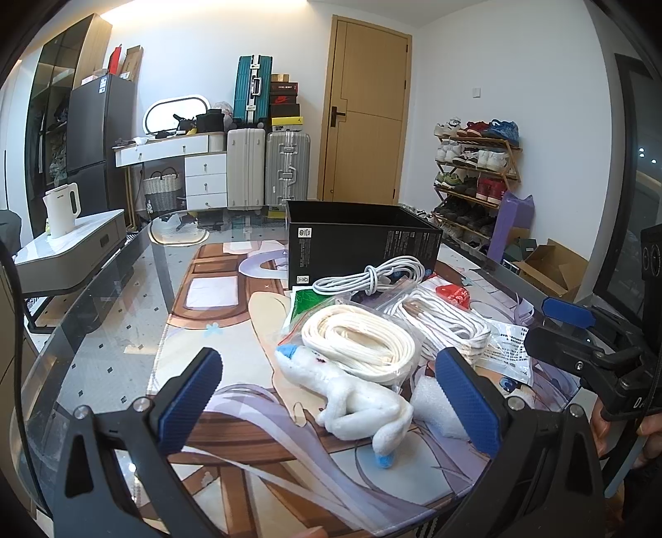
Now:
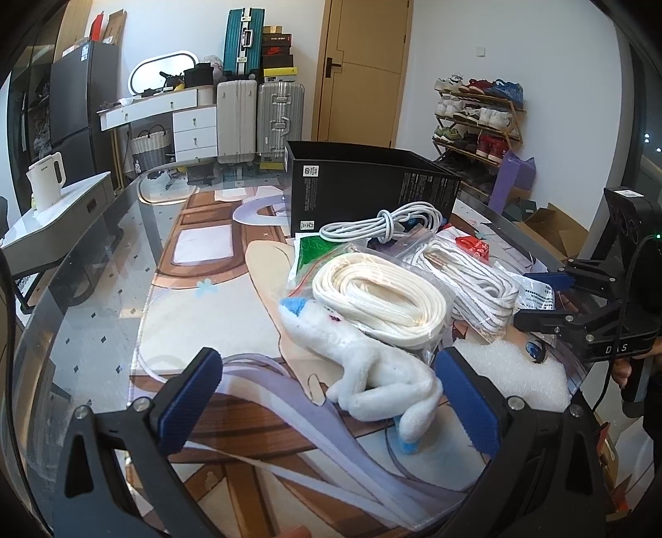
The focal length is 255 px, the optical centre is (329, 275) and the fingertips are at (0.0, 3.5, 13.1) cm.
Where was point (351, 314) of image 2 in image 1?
[333, 356]
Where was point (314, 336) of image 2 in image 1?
[303, 374]
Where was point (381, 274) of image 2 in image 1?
[360, 323]
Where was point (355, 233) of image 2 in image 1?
[343, 286]
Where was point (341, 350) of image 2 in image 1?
[325, 385]
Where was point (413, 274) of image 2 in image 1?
[389, 322]
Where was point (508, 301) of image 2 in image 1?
[477, 342]
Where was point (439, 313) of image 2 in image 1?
[408, 354]
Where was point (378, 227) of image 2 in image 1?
[364, 281]
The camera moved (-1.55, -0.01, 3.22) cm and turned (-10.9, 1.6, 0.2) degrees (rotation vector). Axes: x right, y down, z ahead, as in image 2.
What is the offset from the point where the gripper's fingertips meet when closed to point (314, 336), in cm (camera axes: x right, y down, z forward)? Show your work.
Match in image 1: (303, 374)
Lens distortion: too large to triangulate
Depth by eye ≈ 11.8 cm
Right of the camera = (x - centre x) · depth / focal length = (314 - 329) · 11.8 / 255 = -0.7 cm
Down from the camera = (y - centre y) · depth / focal length = (336 - 275) · 11.8 / 255 = 2.8 cm
From the fingertips = (right, down, depth) - fingertips = (-0.7, 2.8, 11.8) - (0.0, 3.5, 13.1) = (-0.7, -0.7, -1.3) cm
Would the fingertips close on that exact spot? yes
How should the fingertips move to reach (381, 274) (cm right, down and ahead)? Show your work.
Match in image 1: (360, 323)
Lens distortion: small
With the camera's turn undone = (360, 323) rotated by (10.9, -1.6, -0.2) degrees = (352, 274)
Shift in x = 352 - 381 = -29 px
Pixels from centre = 352 - 329 = 23 px
Depth = (focal length · move right - pixels from centre · move ahead) / shift = (255 · (-1.55) - 23 · 3.22) / (-29) = (-395.25 - 74.06) / (-29) = -469.31 / (-29) = 16.2 cm
Right of the camera = (x - centre x) · depth / focal length = (381 - 329) · 16.2 / 255 = 3.3 cm
Down from the camera = (y - centre y) · depth / focal length = (274 - 275) · 16.2 / 255 = -0.1 cm
From the fingertips = (right, down, depth) - fingertips = (3.3, -0.1, 16.2) - (0.0, 3.5, 13.1) = (3.3, -3.6, 3.1) cm
Would the fingertips close on that exact spot? no
